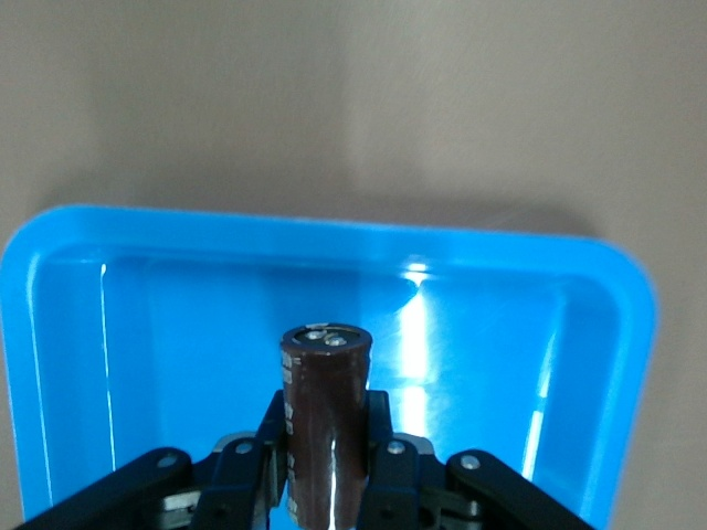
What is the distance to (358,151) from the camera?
0.18 m

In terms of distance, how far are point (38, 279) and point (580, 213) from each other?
0.742ft

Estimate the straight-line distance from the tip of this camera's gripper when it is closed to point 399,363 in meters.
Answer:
0.05

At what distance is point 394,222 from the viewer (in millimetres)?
191

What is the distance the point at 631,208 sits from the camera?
193 millimetres

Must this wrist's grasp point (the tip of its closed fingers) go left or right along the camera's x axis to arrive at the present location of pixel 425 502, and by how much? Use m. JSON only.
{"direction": "right", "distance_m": 0.027}

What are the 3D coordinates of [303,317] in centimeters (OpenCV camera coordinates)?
(-2.5, 2.2, 19.8)

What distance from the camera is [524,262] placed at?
6.40 inches

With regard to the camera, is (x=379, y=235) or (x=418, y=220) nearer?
(x=379, y=235)

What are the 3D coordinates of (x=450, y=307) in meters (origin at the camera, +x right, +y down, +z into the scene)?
(0.043, 0.018, 0.199)

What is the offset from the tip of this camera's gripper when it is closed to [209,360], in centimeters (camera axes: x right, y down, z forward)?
(-5.9, -1.9, 3.7)

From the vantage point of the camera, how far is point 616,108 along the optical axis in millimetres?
183

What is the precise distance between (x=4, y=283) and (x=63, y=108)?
7.5 centimetres

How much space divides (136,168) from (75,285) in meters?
0.06

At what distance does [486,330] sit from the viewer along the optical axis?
202mm

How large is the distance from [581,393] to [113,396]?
21.9cm

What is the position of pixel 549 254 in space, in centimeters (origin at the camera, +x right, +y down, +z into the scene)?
(7.3, -0.6, 16.2)

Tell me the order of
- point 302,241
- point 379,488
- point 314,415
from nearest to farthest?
point 379,488, point 314,415, point 302,241

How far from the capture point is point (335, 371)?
0.12 meters

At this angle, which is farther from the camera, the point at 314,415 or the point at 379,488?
the point at 314,415

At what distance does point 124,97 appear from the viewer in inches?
6.97

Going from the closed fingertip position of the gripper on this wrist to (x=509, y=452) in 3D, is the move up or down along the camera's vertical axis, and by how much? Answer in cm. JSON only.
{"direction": "down", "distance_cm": 3.1}

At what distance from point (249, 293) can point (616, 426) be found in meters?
0.17

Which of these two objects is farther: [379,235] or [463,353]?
[463,353]

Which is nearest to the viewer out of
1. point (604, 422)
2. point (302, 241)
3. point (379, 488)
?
point (379, 488)

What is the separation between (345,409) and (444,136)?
122 millimetres

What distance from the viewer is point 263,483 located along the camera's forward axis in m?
0.11
